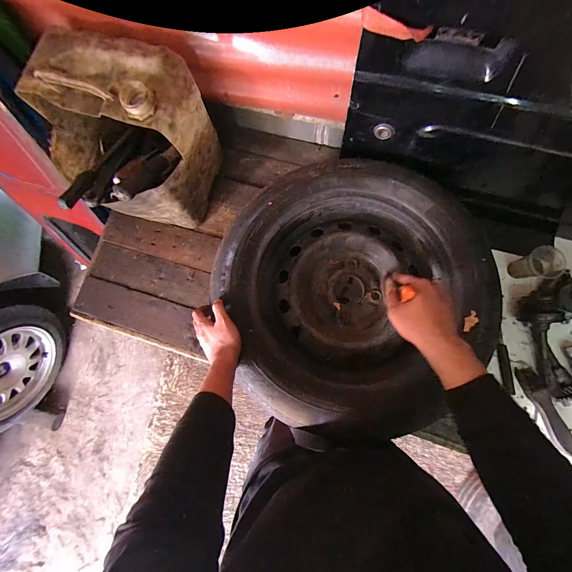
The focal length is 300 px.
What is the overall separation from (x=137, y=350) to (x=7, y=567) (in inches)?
41.02

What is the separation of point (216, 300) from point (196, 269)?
247 mm

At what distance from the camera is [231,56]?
0.56 m

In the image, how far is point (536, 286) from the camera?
0.68 m

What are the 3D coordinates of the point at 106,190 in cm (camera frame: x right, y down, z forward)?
(-36.8, -19.5, 60.4)

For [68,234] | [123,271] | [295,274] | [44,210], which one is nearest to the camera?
[295,274]

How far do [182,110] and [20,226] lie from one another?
3.736 feet

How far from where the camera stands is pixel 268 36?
1.702 ft

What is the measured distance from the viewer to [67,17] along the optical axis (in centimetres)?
56.5

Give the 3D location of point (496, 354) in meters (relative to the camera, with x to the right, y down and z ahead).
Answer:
(0.475, 0.155, 0.667)

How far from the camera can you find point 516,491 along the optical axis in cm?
32.0

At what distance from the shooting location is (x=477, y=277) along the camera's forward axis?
0.53 meters

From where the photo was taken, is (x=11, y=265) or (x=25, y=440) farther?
(x=25, y=440)

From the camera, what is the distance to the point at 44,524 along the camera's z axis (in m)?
1.32

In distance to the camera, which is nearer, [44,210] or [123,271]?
[123,271]

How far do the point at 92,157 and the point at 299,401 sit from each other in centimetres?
75.1

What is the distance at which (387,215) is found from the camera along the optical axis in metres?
0.60

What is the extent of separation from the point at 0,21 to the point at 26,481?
5.776ft

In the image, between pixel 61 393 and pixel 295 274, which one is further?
pixel 61 393

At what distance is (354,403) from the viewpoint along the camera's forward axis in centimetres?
49.5

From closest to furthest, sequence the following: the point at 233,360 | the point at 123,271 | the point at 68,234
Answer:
the point at 233,360 → the point at 123,271 → the point at 68,234

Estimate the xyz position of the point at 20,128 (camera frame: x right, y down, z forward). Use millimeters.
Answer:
(-544, -323, 605)

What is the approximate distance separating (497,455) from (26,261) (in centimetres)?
168.7
